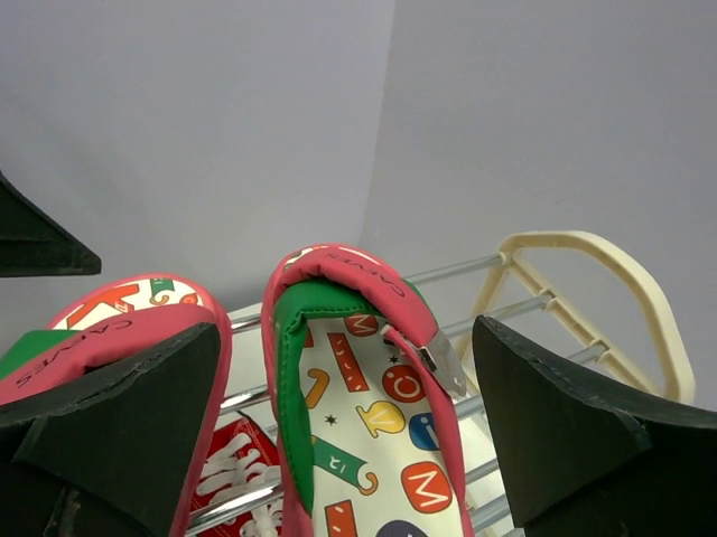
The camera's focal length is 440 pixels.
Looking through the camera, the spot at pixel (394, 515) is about 180 millimetres away.
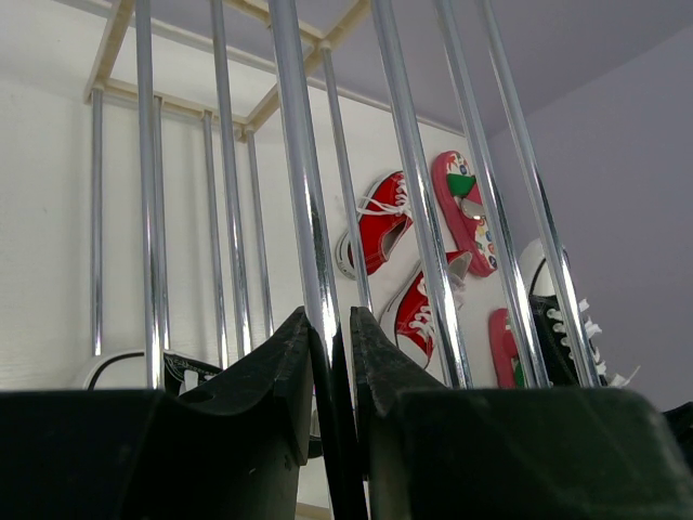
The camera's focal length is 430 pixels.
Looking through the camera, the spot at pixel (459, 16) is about 641 millimetres away.
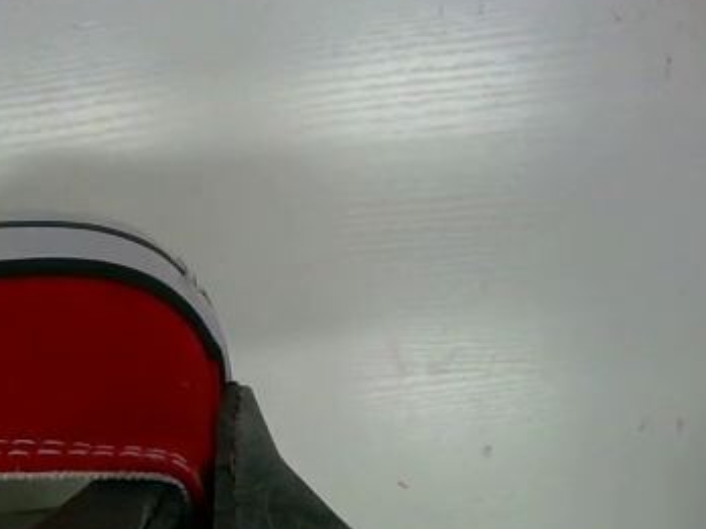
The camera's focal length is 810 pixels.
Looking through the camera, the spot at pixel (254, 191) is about 357 millimetres away.
